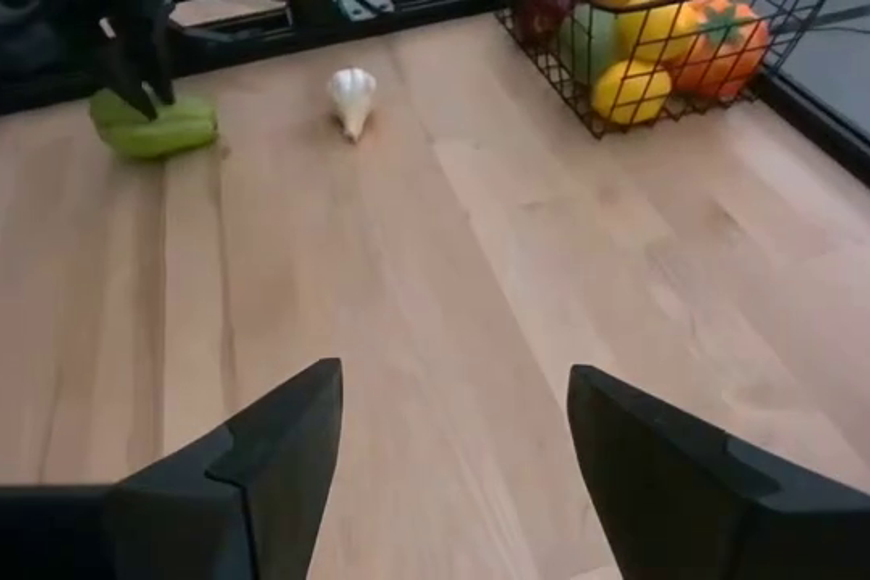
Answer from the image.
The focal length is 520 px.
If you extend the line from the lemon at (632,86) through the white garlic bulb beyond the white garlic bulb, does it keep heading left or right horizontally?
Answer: left
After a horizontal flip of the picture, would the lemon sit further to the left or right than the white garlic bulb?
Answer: left
